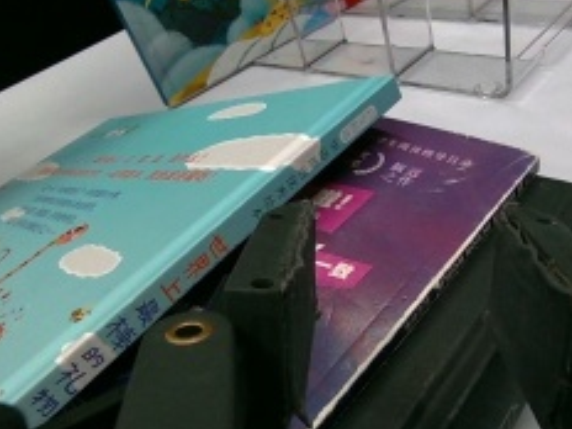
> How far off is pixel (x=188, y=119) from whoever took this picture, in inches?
The depth is 11 in.
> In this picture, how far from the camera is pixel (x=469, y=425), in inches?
The depth is 5 in.
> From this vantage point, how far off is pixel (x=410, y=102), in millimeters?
About 318 mm.
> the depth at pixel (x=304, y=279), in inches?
Around 3 in.
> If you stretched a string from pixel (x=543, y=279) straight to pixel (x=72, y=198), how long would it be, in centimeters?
Somewhere around 22 cm.
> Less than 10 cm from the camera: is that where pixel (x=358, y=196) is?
No
